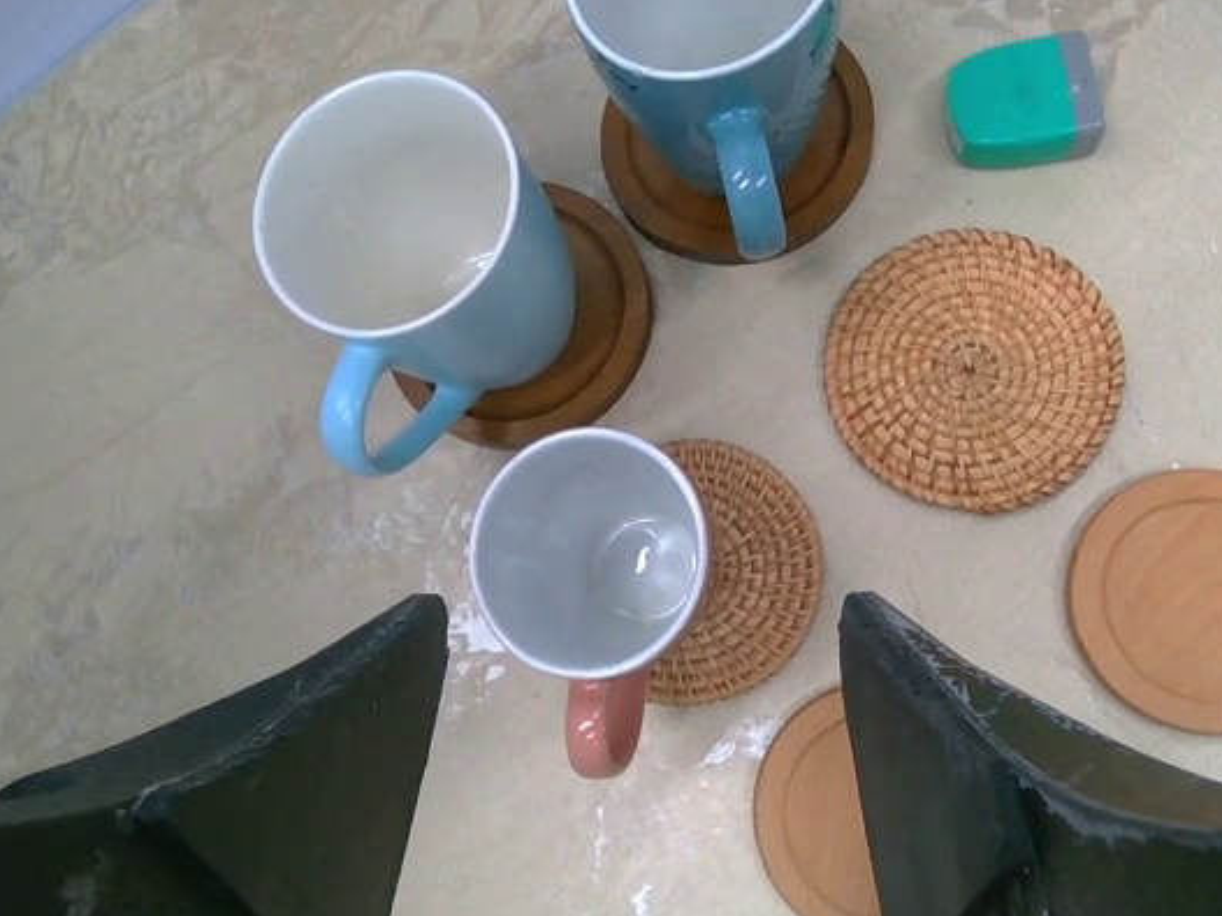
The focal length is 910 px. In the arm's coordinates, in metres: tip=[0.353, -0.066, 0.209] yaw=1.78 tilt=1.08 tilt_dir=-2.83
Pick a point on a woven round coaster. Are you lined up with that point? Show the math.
Woven round coaster: pixel (975, 351)
Where the gripper would land, going straight down: (753, 651)
Error right in the picture ~ 0.084 m
Error up in the picture ~ 0.108 m
Picture right, in the arm's axes = (cos(yaw), sin(yaw)) = (cos(1.78), sin(1.78)) = (-0.208, 0.978)
Picture up, in the arm's axes = (-sin(yaw), cos(yaw)) = (-0.978, -0.208)
Move = error right * picture right + error up * picture up = 0.084 * (-0.208, 0.978) + 0.108 * (-0.978, -0.208) = (-0.123, 0.060) m
Target = tip + move = (0.353, -0.066) + (-0.123, 0.060) = (0.230, -0.006) m
Distance to move = sqrt((-0.123)**2 + 0.060**2) = 0.137 m
Lined up (within 0.02 m)? 0.137 >= 0.02, so no
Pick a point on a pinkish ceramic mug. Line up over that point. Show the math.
Pinkish ceramic mug: pixel (590, 527)
Where the gripper would land, going straight down: (753, 651)
Error right in the picture ~ -0.054 m
Error up in the picture ~ 0.042 m
Picture right, in the arm's axes = (cos(yaw), sin(yaw)) = (cos(1.78), sin(1.78)) = (-0.208, 0.978)
Picture up, in the arm's axes = (-sin(yaw), cos(yaw)) = (-0.978, -0.208)
Move = error right * picture right + error up * picture up = -0.054 * (-0.208, 0.978) + 0.042 * (-0.978, -0.208) = (-0.030, -0.062) m
Target = tip + move = (0.353, -0.066) + (-0.030, -0.062) = (0.323, -0.128) m
Distance to move = sqrt((-0.030)**2 + (-0.062)**2) = 0.069 m
Already lined up (within 0.02 m)? 0.069 >= 0.02, so no
